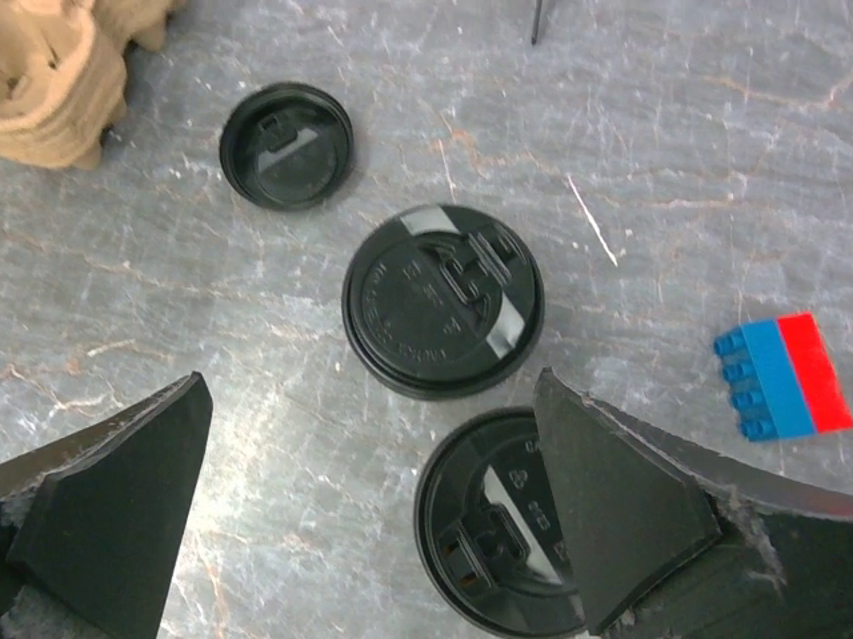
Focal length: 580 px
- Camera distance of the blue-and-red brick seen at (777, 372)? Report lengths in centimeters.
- Roughly 30.6 centimeters.
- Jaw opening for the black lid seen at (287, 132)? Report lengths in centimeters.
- Roughly 9.0 centimeters.
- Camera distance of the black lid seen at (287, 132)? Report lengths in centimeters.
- Roughly 40.5 centimeters.
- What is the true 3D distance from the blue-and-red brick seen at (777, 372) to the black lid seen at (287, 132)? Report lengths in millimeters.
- Roughly 336 millimeters.
